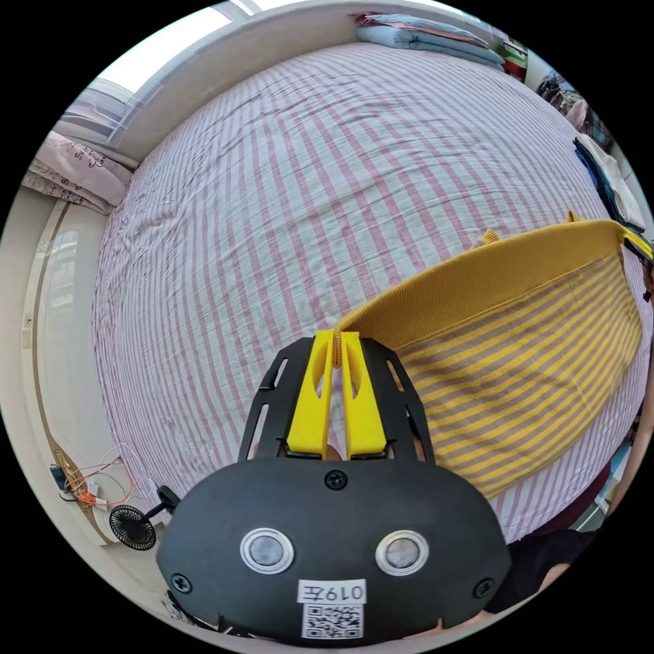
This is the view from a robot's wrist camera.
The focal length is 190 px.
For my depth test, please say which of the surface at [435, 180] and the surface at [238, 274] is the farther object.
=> surface at [238, 274]
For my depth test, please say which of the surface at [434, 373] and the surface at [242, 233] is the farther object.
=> surface at [242, 233]
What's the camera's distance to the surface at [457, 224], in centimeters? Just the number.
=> 23.1
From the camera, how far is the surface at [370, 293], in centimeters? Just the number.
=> 27.6
